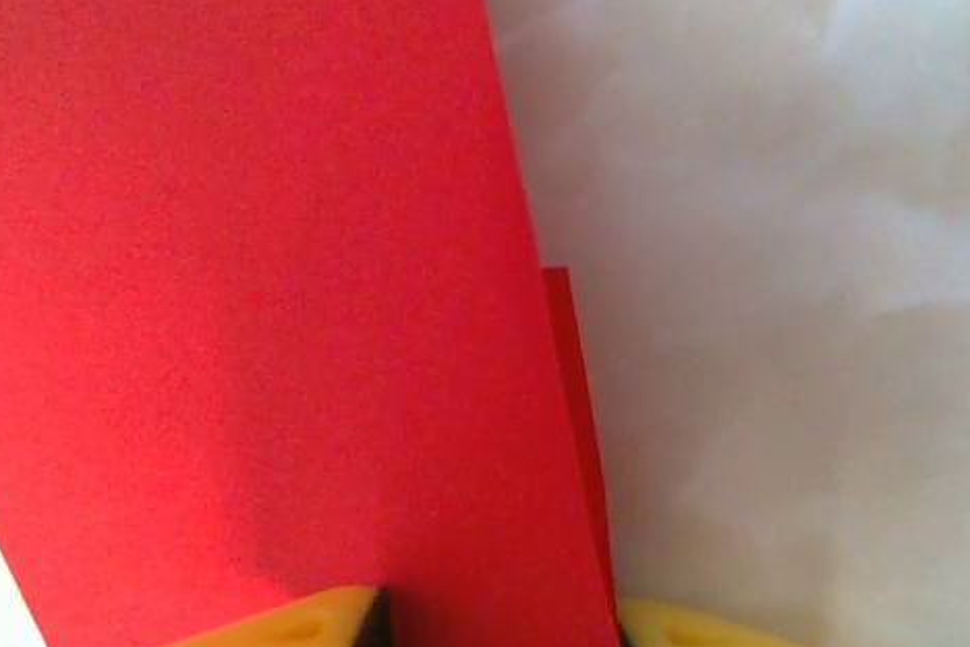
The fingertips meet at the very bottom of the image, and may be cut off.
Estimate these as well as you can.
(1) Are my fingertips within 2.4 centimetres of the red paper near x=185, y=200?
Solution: no
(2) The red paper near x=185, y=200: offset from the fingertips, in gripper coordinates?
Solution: left by 3.3 centimetres, up by 4.7 centimetres and forward by 1.3 centimetres
